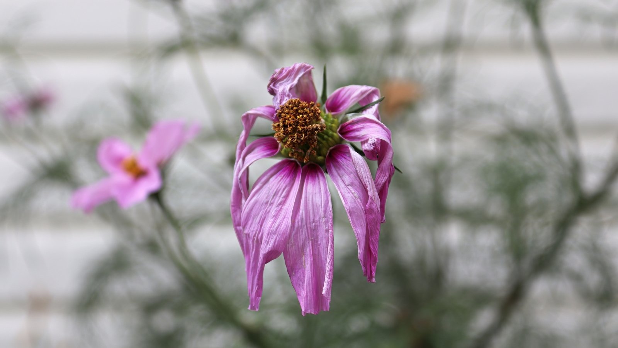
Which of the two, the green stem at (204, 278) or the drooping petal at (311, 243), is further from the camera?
the green stem
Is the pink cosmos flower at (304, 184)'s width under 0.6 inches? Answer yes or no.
no
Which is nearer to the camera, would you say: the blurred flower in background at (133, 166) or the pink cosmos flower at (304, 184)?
the pink cosmos flower
